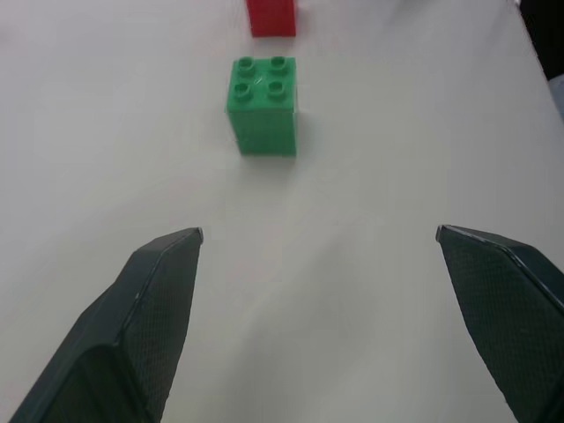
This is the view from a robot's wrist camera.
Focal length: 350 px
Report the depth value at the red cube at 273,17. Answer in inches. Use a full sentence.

From the lens, the red cube at 273,17 is about 8.8 inches away.

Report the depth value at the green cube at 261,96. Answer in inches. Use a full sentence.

From the lens, the green cube at 261,96 is about 6.4 inches away.

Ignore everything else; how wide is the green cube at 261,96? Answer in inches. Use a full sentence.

Measured across, the green cube at 261,96 comes to 1.2 inches.

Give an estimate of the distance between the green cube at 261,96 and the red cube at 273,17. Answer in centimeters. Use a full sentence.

The straight-line distance between the green cube at 261,96 and the red cube at 273,17 is 9.3 centimeters.

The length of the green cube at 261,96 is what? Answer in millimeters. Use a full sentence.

From one end to the other, the green cube at 261,96 is roughly 47 millimeters.

